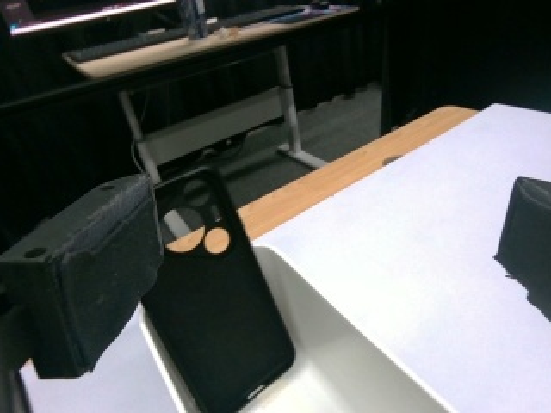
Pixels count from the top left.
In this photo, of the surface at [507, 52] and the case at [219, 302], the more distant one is the surface at [507, 52].
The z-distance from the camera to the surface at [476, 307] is 30 cm.
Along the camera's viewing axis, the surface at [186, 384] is 25 cm out.
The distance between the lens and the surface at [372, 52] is 257 cm.
